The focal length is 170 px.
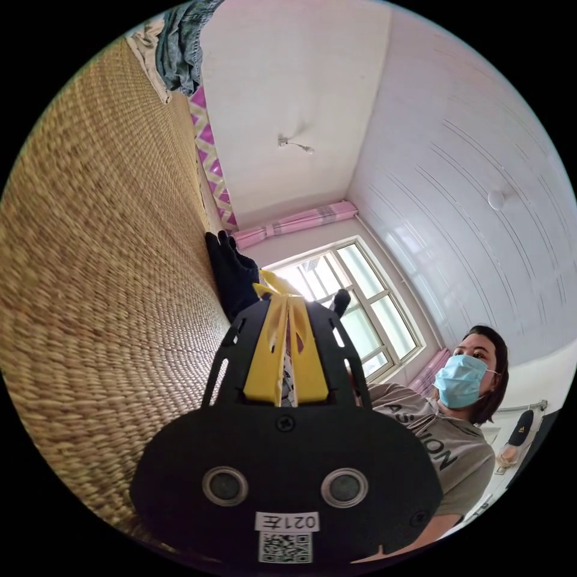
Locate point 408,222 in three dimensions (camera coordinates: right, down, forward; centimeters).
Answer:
(222.9, -135.0, 257.9)

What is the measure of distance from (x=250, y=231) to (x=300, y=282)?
1415 millimetres

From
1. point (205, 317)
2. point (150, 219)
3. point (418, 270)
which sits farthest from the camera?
point (418, 270)

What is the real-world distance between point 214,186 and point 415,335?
187.18 inches

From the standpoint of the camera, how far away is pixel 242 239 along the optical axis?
3.086 metres

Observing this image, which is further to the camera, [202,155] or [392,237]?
[392,237]

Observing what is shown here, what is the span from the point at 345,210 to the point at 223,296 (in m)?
3.868

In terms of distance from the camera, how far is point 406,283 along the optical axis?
3097mm

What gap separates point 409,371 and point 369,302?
162.2 centimetres

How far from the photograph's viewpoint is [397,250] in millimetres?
3122

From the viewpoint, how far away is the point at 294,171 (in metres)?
2.645

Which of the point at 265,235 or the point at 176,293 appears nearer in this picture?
the point at 176,293

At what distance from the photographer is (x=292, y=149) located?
2.215 metres

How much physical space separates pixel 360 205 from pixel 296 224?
1.682 meters

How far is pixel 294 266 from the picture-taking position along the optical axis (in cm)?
342.9

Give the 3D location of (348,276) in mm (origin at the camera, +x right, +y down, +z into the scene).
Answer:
(1187, -352, 3335)

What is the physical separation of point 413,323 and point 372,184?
3.027 m

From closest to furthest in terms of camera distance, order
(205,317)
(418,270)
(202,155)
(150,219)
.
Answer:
(150,219) < (205,317) < (202,155) < (418,270)

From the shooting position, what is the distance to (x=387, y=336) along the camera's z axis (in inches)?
114.34

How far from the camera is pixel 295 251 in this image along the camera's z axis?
3314mm

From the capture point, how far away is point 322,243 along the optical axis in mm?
3434

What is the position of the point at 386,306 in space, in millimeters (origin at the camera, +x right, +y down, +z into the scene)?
(2005, 260, 3223)
